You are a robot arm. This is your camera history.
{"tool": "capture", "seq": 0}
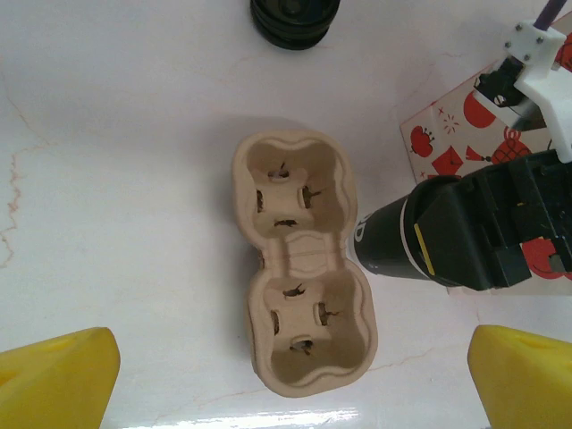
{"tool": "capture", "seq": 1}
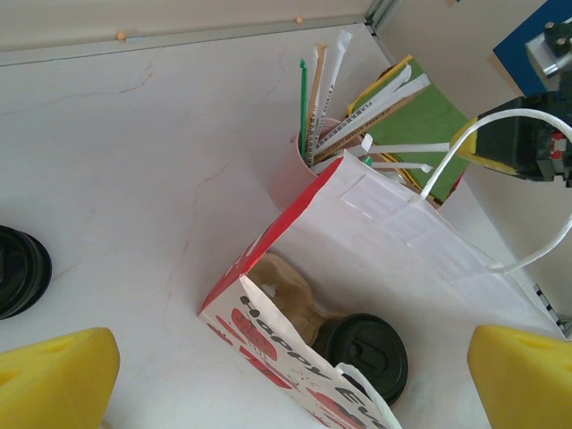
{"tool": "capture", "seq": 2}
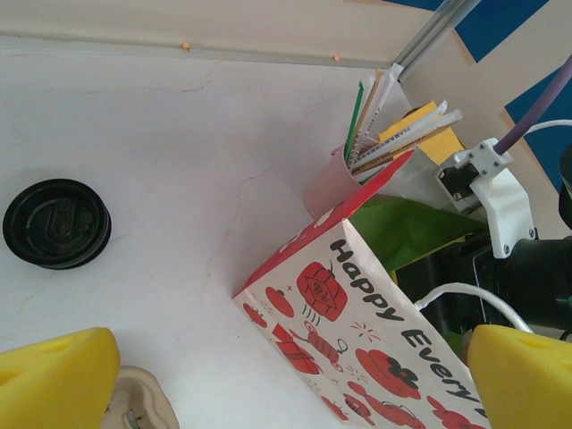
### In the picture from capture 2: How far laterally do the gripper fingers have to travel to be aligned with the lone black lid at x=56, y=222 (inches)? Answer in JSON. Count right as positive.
{"right_in": -9.4}

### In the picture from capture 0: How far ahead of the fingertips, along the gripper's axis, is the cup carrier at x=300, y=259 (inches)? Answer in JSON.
{"answer_in": 6.5}

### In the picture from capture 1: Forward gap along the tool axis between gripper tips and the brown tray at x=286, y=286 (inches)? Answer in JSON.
{"answer_in": 10.9}

